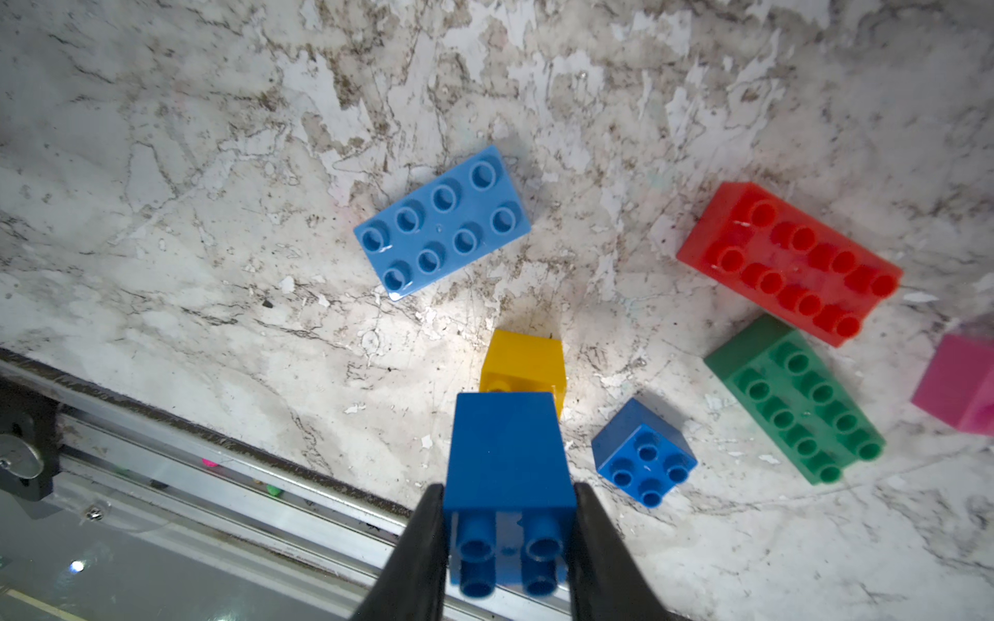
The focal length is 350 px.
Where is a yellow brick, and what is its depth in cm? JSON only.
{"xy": [524, 360], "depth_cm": 14.2}
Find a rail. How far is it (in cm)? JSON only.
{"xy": [161, 457], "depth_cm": 20.7}
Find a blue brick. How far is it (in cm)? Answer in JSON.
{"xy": [508, 446], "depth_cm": 9.4}
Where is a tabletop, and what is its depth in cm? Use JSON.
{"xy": [215, 161], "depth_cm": 15.5}
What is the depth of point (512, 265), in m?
0.155
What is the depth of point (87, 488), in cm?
21.9
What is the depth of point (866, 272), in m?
0.121
